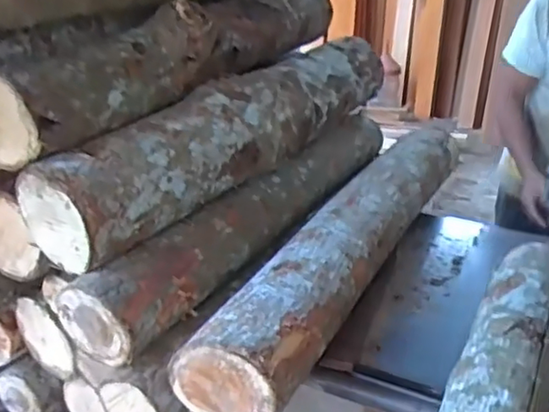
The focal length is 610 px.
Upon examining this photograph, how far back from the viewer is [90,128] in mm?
1065

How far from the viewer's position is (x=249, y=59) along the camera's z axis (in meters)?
1.43

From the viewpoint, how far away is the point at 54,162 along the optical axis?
3.281ft

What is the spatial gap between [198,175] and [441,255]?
62.8 centimetres

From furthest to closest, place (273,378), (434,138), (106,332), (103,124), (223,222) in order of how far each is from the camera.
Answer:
(434,138), (223,222), (103,124), (106,332), (273,378)

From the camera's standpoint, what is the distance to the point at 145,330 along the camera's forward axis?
99.3 cm

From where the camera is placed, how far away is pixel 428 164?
1582mm

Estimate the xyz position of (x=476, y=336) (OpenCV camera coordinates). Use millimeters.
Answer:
(323, 208, 976)

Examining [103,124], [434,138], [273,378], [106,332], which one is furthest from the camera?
[434,138]

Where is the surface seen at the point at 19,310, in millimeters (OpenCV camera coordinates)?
(-553, 226, 1307)

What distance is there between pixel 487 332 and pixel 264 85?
2.366 ft

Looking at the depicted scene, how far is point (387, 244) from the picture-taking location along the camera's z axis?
127.0cm

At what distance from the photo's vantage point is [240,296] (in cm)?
99.9

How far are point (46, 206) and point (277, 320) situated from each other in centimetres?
42.4

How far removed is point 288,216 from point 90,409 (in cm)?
60.8

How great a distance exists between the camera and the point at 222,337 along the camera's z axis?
875 millimetres

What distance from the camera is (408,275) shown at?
133.6 centimetres

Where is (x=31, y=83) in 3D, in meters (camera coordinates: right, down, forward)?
(-0.386, -0.195, 0.965)

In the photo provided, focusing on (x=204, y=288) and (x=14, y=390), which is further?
(x=14, y=390)

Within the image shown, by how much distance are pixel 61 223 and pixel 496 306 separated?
73.9 cm

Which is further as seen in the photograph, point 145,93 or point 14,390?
point 14,390

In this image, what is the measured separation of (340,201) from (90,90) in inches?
22.56
